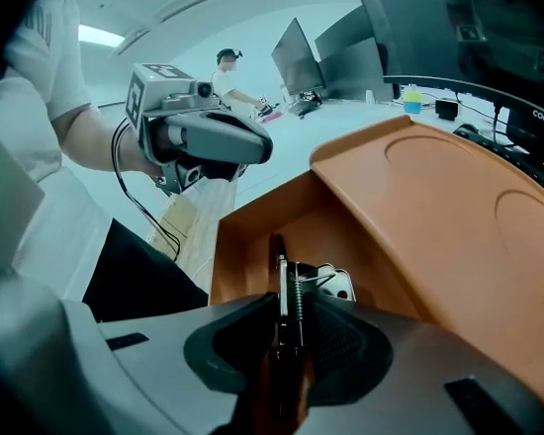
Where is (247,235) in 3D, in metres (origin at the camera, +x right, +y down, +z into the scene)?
(-0.030, 0.022, 0.182)

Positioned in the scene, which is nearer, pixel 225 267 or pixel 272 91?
pixel 225 267

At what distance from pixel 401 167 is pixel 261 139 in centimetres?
12.0

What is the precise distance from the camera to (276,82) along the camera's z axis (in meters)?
2.283

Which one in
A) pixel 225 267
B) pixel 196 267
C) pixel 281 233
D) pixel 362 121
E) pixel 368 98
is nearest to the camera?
pixel 225 267

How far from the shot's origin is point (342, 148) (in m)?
0.125

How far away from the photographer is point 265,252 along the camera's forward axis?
17.5cm

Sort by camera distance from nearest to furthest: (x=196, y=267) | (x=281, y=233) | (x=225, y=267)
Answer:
(x=225, y=267)
(x=281, y=233)
(x=196, y=267)

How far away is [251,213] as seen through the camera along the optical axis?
0.162m

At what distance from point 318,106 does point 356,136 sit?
83.7 cm

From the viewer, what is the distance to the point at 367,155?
10.9 centimetres

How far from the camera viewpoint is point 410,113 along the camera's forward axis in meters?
0.217

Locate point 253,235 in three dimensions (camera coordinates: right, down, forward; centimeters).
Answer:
(-2.3, 2.2, 18.3)

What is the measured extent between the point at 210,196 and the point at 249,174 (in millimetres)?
2546

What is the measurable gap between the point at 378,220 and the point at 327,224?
7.9 cm

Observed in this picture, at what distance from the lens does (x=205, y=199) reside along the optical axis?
8.796 feet

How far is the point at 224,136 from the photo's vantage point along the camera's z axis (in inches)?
4.77

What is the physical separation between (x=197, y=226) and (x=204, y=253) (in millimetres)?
661

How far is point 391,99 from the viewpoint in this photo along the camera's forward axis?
0.361 m

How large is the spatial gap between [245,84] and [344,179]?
130.67 inches

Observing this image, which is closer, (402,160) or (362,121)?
(402,160)

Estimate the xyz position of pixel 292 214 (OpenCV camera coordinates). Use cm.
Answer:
(2.3, -0.4, 17.0)
